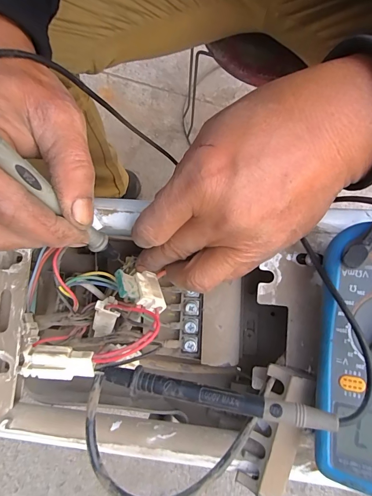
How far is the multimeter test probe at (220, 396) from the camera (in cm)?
15.3
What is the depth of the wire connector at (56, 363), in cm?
16.6
